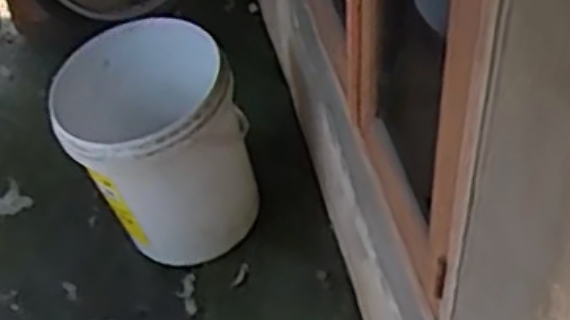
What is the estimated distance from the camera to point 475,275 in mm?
955

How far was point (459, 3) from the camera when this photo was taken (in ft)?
2.696

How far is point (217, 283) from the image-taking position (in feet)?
5.933

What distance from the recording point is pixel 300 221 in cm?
182.6

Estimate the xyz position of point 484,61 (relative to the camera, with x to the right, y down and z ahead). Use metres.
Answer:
(0.169, -0.083, 0.795)

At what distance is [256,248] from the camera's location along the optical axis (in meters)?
1.838

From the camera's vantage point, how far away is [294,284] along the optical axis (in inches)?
68.91

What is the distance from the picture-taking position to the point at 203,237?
70.09 inches

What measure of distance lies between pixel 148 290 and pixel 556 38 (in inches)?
52.15

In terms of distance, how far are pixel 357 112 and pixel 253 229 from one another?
580 mm

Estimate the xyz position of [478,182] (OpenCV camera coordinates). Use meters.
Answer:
(0.180, 0.022, 0.870)

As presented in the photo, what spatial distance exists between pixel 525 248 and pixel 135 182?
3.241ft

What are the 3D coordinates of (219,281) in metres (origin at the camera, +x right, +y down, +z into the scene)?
(-0.131, 0.242, 1.809)

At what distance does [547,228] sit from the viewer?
73.7 cm

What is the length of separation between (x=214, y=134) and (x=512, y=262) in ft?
2.811

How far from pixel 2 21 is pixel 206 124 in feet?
3.979

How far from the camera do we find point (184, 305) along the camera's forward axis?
1.795 m
